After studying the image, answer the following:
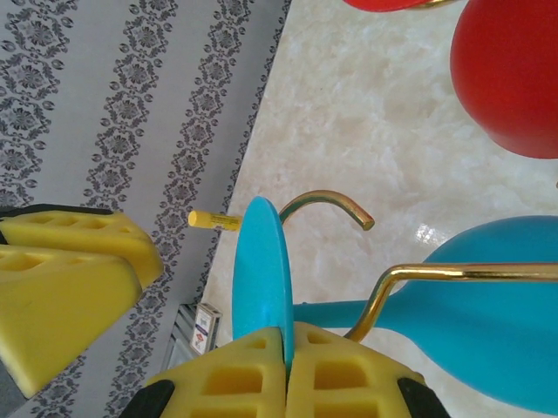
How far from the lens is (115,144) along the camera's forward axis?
570mm

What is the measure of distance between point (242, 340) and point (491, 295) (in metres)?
0.099

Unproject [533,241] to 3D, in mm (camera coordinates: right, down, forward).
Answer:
(95, 11, 127)

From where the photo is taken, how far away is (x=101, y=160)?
564 mm

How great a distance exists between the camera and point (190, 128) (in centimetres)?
64.4

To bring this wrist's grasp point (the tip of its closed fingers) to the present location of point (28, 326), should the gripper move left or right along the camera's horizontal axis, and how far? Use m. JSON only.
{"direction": "left", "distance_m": 0.067}

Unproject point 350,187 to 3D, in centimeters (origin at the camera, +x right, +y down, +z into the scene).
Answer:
(9.6, -3.4, 46.6)

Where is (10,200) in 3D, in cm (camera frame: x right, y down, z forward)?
(-39.7, -1.8, 50.2)

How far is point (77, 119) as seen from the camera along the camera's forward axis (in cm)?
52.4

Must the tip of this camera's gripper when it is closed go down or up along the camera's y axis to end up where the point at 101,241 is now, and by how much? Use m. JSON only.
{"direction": "up", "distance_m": 0.025}

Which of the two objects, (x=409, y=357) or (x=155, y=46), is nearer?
(x=409, y=357)

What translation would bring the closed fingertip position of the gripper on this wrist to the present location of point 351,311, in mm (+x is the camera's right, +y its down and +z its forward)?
(24, -2, 21)

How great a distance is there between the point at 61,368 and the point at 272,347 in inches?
2.58

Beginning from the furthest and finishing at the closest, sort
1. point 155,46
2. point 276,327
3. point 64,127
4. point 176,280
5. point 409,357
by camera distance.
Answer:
point 176,280, point 155,46, point 64,127, point 409,357, point 276,327

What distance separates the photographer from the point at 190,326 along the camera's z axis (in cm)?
71.0

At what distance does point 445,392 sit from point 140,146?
22.30 inches

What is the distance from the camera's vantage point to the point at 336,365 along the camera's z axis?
0.071 meters

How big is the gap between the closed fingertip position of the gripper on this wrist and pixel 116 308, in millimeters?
52

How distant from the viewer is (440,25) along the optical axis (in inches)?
15.86

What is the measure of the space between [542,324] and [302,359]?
9.9 cm

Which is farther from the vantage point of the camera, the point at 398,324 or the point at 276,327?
the point at 398,324

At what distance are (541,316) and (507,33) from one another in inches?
4.38

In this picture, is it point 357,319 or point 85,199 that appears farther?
point 85,199

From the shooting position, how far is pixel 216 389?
72mm

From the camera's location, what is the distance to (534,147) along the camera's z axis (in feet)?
0.581

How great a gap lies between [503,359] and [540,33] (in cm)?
12.5

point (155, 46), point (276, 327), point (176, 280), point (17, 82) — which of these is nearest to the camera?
point (276, 327)
